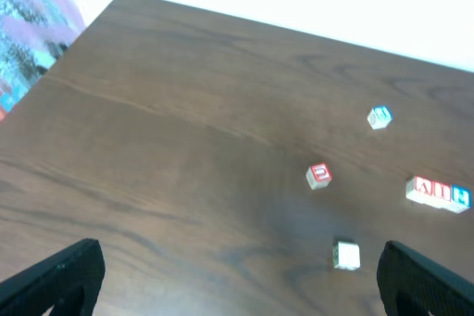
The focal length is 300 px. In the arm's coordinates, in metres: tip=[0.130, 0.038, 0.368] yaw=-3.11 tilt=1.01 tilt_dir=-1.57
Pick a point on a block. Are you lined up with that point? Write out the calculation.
Block: pixel (319, 177)
Where the gripper would land if lowered straight down: below the picture
Gap right in the picture ≈ 0.158 m
Gap up in the picture ≈ 0.208 m
Picture right, in the arm's axes = (cos(yaw), sin(yaw)) = (cos(-3.11), sin(-3.11)) = (-1.000, -0.032)
Picture up, in the arm's axes = (-sin(yaw), cos(yaw)) = (0.032, -1.000)
Move = gap right × picture right + gap up × picture up = 0.158 × (-1.000, -0.032) + 0.208 × (0.032, -1.000) = (-0.151, -0.213) m
Target = tip + move = (0.130, 0.038) + (-0.151, -0.213) = (-0.021, -0.175) m
Length of the move = √((-0.151)² + (-0.213)²) = 0.261 m
Lined up (within 0.02 m)? 0.261 ≥ 0.02, so no
